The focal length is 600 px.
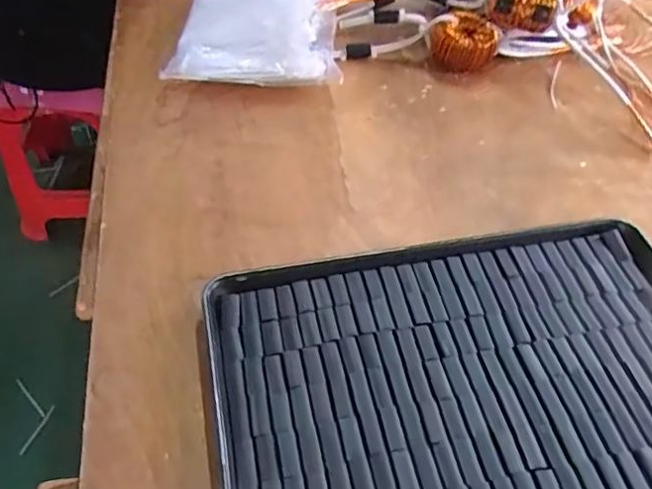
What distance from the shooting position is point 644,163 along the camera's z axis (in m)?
0.655

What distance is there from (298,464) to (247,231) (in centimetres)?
23.6

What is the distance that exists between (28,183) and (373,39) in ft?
3.258

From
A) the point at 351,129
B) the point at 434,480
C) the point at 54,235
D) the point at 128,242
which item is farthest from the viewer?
the point at 54,235

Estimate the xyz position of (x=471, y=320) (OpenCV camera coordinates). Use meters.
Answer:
(0.117, 0.061, 0.489)

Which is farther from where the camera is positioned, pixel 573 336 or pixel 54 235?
pixel 54 235

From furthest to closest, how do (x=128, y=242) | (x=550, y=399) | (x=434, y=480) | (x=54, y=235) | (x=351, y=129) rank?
(x=54, y=235) > (x=351, y=129) > (x=128, y=242) > (x=550, y=399) > (x=434, y=480)

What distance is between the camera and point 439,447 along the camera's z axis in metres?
0.420

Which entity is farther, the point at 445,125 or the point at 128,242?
the point at 445,125

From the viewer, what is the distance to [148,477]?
0.416 meters

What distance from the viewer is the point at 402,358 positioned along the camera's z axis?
1.527ft

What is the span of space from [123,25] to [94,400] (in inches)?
24.65

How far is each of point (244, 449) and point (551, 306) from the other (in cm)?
27.3

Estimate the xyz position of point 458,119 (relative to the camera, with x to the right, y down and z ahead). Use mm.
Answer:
(153, -145, 696)

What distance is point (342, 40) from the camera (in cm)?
76.1

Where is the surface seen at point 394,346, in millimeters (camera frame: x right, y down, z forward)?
(54, 80, 471)

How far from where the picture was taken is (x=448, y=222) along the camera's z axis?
58.1cm

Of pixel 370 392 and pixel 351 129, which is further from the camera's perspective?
pixel 351 129

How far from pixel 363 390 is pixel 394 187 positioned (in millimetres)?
237

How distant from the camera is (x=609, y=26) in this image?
2.661ft

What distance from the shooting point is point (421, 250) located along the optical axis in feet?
1.762

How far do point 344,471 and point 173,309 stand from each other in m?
0.199

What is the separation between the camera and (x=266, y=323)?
0.481 m
